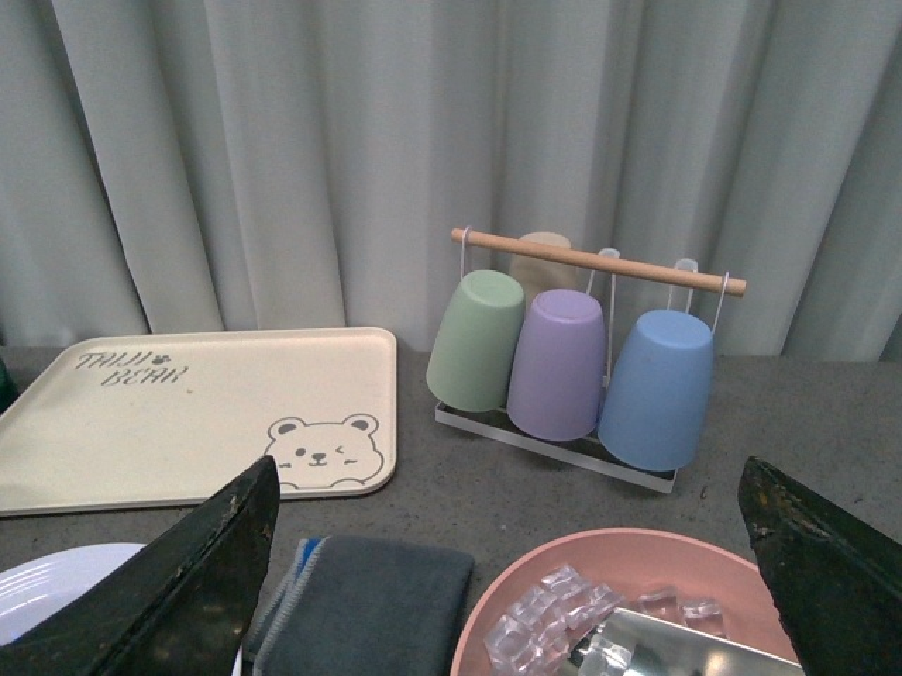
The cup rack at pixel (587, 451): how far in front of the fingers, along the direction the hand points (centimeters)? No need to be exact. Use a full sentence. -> The approach depth from the fingertips to the cup rack at pixel (587, 451) is about 31 centimeters.
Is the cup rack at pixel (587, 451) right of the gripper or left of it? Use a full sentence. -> To center on the cup rack at pixel (587, 451), the arm must translate right.
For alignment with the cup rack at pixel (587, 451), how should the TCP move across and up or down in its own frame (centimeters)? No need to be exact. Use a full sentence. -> The alignment correction needed for the cup rack at pixel (587, 451) in the tool frame is 11 centimeters right and 26 centimeters down.
